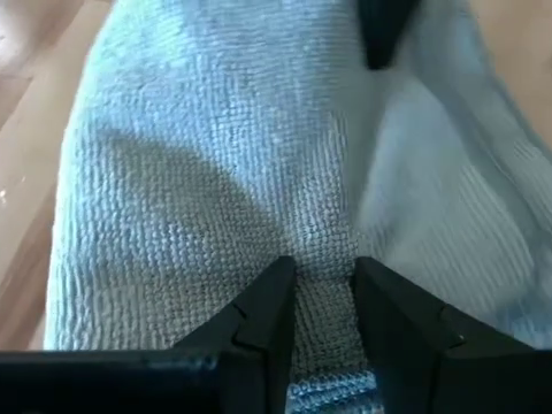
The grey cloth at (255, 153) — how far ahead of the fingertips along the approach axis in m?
roughly 0.024 m
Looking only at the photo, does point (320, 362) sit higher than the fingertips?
no
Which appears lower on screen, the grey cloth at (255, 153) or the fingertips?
the fingertips
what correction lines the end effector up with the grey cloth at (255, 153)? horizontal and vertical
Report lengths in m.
0.023 m to the left; 0.031 m up
